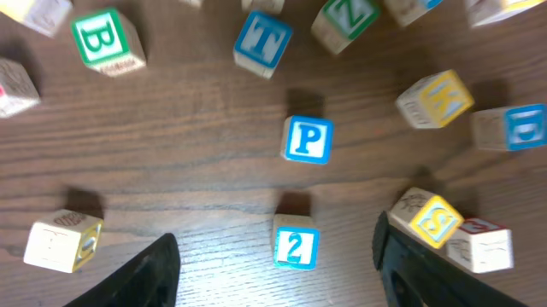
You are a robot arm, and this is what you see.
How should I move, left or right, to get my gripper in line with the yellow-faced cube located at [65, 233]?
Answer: Left.
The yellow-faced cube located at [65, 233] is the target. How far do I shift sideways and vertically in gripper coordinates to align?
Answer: Left: 0.135 m, down: 0.052 m.
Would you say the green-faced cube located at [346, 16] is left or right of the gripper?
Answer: Right.
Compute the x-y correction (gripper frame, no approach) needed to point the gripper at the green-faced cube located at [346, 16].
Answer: Right: 0.049 m, up: 0.077 m.
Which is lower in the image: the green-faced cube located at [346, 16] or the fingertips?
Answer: The fingertips.
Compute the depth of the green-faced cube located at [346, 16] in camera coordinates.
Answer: 0.183 m.
